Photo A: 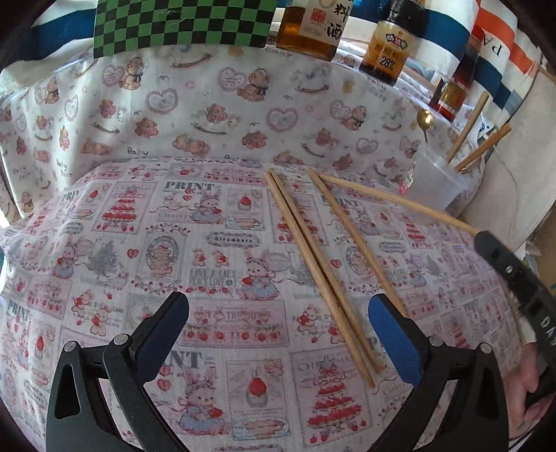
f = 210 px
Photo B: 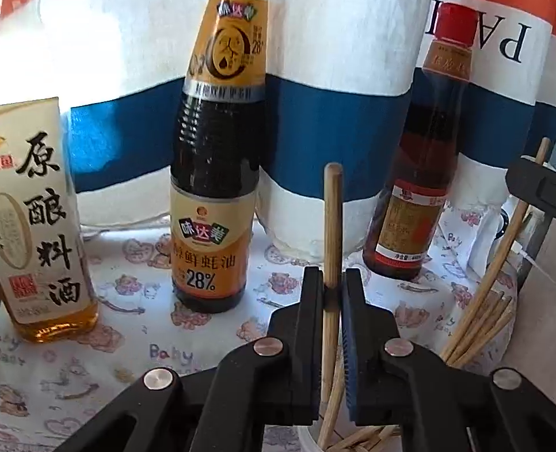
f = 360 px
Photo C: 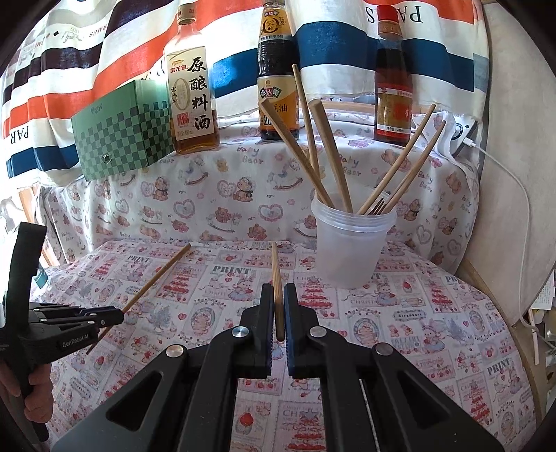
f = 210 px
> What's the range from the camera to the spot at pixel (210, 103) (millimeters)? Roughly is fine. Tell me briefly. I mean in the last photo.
Close to 250 mm.
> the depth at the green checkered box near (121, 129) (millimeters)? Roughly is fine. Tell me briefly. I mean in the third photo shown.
The depth is 217 mm.
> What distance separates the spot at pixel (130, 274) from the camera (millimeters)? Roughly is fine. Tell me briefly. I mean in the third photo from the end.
Somewhere near 134 mm.
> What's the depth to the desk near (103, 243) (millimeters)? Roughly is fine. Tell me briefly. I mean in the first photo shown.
Around 141 mm.
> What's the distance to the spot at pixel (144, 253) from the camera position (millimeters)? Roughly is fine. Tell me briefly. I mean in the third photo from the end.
It's about 149 mm away.
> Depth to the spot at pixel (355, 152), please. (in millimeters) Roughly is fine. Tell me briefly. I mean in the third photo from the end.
Estimated at 277 mm.
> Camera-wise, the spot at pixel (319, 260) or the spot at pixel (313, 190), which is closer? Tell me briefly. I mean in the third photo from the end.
Should be the spot at pixel (319, 260).
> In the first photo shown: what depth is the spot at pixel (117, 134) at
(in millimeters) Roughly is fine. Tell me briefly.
Its depth is about 181 mm.
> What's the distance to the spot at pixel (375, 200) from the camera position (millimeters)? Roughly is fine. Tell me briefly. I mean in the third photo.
It's about 213 mm away.
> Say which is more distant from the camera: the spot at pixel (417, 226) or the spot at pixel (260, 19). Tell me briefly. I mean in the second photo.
The spot at pixel (417, 226) is the more distant one.
